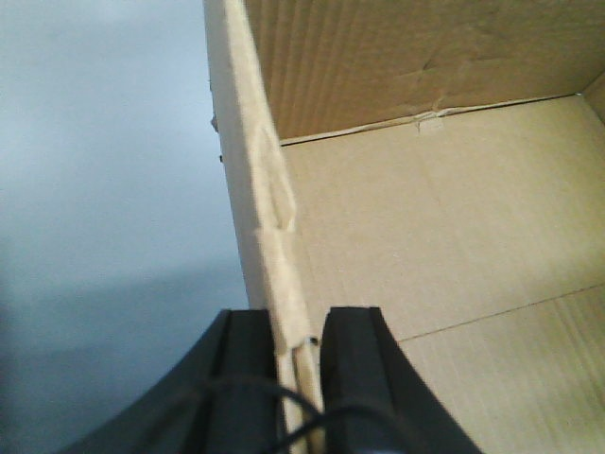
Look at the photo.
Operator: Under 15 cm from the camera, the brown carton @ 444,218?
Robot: no
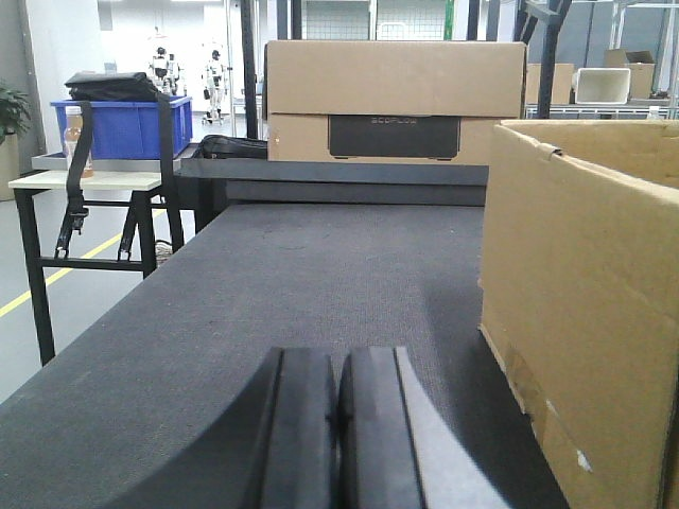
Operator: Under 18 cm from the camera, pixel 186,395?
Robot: no
